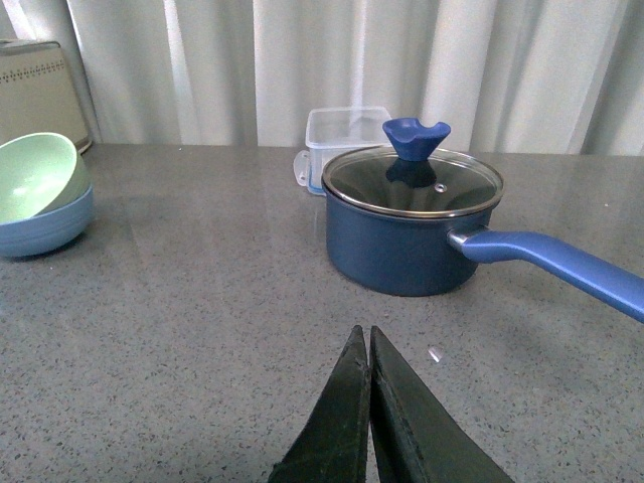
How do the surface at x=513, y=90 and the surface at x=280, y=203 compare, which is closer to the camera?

the surface at x=280, y=203

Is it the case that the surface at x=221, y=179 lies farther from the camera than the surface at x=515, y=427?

yes

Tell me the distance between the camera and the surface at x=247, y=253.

approximately 17.1 in

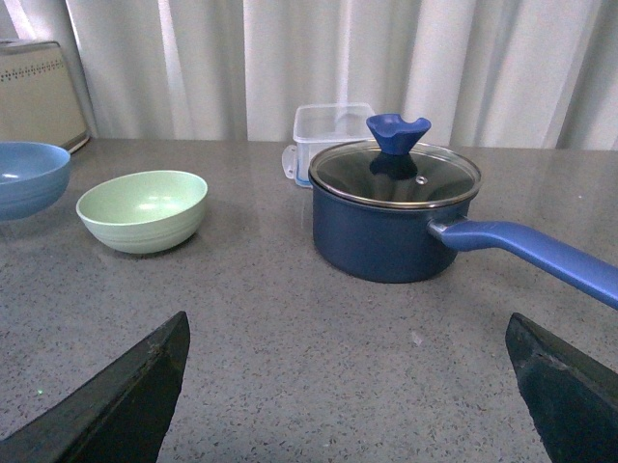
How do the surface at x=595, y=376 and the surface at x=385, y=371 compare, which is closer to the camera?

the surface at x=595, y=376

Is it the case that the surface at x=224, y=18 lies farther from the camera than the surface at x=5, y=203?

yes

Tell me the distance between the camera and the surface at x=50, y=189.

approximately 16.7 in

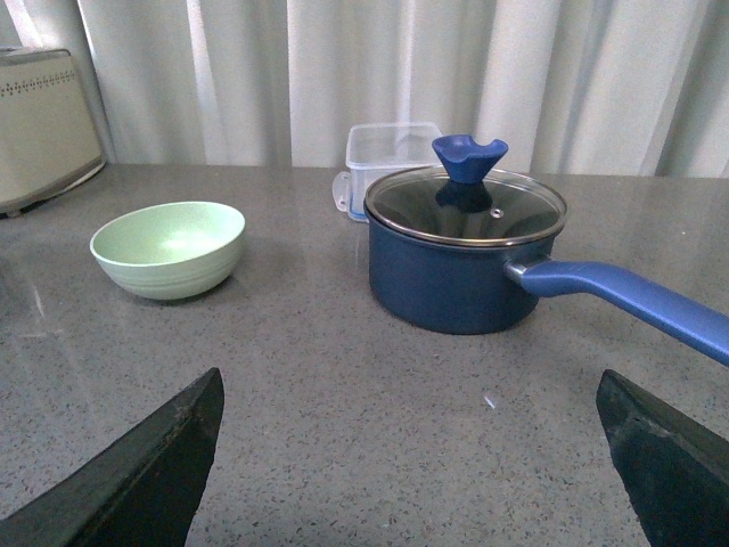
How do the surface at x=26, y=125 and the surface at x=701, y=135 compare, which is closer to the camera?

the surface at x=26, y=125

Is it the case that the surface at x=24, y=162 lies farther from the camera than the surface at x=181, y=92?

no

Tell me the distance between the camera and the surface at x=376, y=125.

approximately 27.9 in

